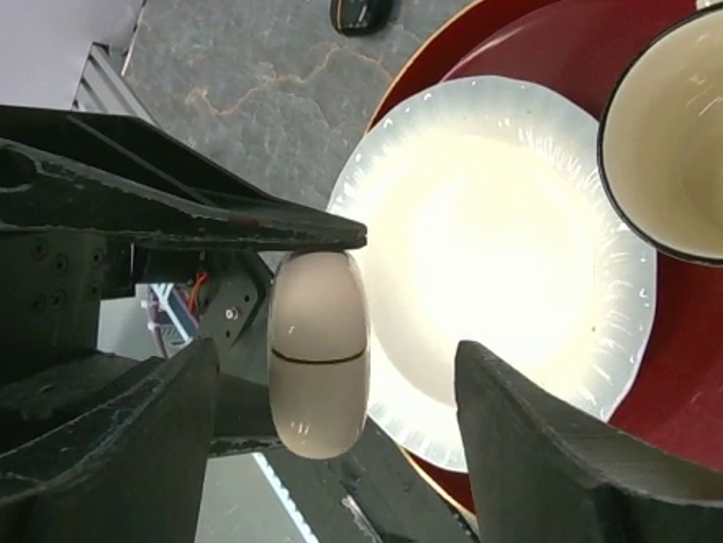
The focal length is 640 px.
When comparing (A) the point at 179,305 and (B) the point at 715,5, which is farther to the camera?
(A) the point at 179,305

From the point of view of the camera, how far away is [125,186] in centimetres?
13.2

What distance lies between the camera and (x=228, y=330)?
0.534 metres

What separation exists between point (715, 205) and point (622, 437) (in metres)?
0.236

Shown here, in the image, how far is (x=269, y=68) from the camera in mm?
511

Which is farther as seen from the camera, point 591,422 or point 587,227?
point 587,227

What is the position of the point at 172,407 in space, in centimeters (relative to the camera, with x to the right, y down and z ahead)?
(-3.1, 2.3, 10.6)

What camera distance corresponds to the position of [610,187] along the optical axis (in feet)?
0.791

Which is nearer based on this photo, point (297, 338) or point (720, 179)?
point (297, 338)

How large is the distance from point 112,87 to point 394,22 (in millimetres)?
389

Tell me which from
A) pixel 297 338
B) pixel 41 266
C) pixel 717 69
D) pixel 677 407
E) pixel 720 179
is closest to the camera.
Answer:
pixel 297 338

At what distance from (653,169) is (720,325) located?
3.43 inches

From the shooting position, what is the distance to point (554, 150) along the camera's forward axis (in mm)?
314

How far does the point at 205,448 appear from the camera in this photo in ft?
0.428

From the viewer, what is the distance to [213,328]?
21.60 inches

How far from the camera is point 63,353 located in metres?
0.182

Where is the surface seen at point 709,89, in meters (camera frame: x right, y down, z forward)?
(0.141, -0.074, 0.262)

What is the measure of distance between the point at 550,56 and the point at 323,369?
0.910 ft

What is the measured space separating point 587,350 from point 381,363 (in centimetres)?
12.8

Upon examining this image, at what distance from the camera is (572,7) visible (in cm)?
33.8

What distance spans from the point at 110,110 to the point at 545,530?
699 mm

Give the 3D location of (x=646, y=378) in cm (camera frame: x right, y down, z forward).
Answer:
(14.0, 5.2, 31.8)

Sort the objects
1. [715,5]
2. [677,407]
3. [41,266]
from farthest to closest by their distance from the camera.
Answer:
1. [677,407]
2. [715,5]
3. [41,266]
